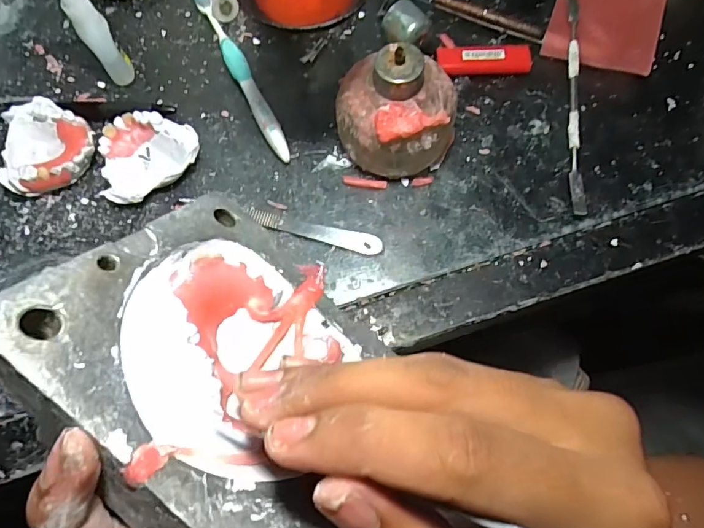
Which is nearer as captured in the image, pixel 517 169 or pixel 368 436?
pixel 368 436

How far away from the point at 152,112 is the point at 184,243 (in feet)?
0.547

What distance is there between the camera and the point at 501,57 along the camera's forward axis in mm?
334

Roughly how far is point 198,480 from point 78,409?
3.9 cm

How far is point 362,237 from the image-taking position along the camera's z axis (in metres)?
0.304

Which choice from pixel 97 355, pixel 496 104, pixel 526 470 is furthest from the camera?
pixel 496 104

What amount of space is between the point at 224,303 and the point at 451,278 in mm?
161

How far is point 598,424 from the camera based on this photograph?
0.128 m

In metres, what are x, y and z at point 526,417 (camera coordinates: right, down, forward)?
(0.048, 0.042, 0.127)

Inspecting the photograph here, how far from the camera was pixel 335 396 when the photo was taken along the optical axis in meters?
0.129

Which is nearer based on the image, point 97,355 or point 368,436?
point 368,436

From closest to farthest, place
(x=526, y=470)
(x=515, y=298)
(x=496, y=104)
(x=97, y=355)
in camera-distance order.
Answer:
(x=526, y=470), (x=97, y=355), (x=515, y=298), (x=496, y=104)

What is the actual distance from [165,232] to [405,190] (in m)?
0.176

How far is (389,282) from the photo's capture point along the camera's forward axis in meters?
0.295

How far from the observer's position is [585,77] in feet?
1.115

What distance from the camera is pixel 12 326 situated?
13.0cm

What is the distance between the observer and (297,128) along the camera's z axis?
0.333 metres

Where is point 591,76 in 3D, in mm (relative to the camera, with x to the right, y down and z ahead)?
(175, -137, 339)

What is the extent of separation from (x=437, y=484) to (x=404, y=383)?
0.090ft

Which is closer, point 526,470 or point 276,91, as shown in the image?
point 526,470

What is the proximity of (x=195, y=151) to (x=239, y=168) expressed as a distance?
3.1cm

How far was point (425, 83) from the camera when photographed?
0.276 meters

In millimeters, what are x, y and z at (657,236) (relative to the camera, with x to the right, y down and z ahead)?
(195, -18, 298)
